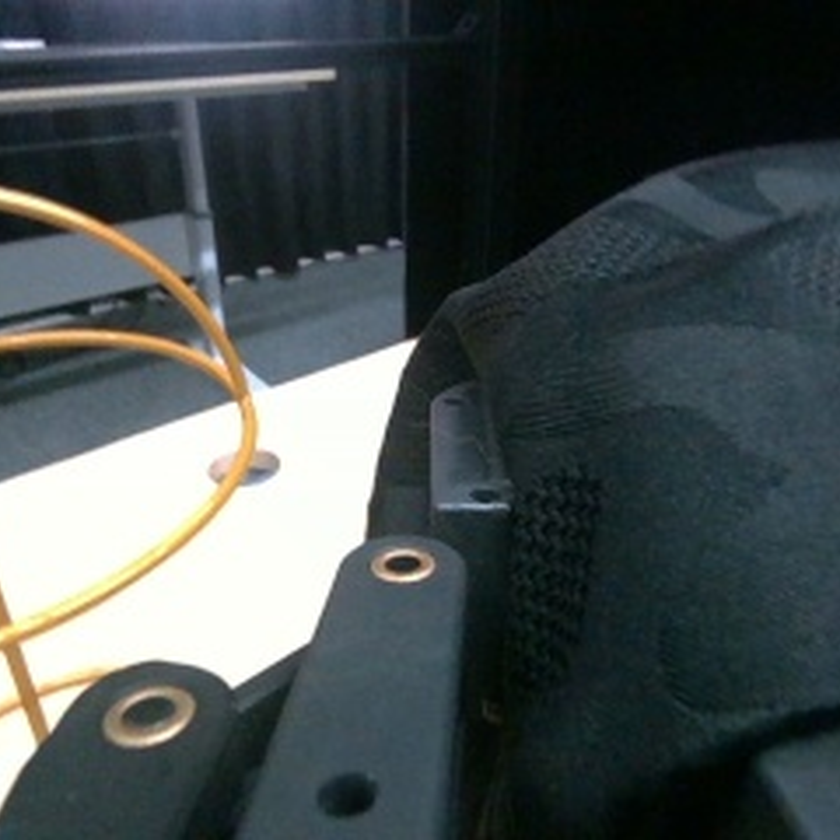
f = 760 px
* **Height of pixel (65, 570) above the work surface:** 0.0 centimetres
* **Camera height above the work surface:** 29.2 centimetres
